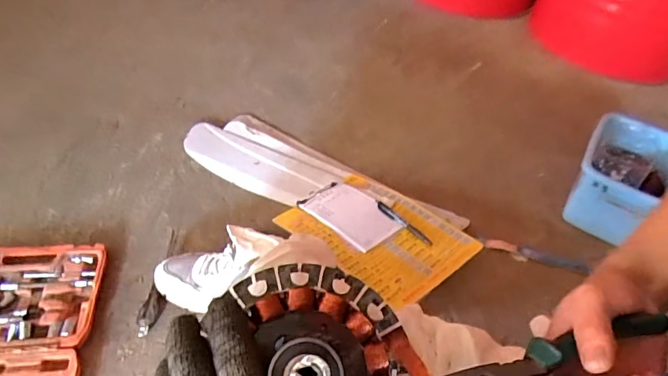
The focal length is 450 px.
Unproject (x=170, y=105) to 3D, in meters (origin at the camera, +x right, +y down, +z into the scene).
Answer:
(-0.398, -0.200, 1.098)

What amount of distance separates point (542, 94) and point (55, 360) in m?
1.31

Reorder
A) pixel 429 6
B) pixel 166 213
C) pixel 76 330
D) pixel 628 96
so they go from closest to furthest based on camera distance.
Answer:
1. pixel 76 330
2. pixel 166 213
3. pixel 628 96
4. pixel 429 6

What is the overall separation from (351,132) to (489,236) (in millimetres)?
388

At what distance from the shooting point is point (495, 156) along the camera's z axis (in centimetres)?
107.0

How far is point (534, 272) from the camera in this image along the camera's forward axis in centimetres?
86.2

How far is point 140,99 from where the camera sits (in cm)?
107.3

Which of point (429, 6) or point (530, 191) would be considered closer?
point (530, 191)

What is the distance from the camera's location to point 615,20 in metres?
1.38

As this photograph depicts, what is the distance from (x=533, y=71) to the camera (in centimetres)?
142.1

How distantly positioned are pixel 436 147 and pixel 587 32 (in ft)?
2.58

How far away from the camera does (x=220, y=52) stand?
1222 millimetres

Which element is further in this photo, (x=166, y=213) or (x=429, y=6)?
(x=429, y=6)

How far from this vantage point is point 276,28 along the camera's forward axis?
1.35 meters

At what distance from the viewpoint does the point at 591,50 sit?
1.44m

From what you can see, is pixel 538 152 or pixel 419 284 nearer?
pixel 419 284

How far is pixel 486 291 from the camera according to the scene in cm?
80.4

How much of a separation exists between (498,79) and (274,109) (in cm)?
69.7

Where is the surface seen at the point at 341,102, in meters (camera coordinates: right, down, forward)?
(0.020, -0.226, 1.198)

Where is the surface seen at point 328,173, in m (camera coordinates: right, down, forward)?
(-0.011, -0.031, 0.984)

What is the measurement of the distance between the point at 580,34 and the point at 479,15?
1.364ft

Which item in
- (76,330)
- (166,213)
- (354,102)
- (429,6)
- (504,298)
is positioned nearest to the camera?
(76,330)

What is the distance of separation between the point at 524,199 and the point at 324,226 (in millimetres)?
498
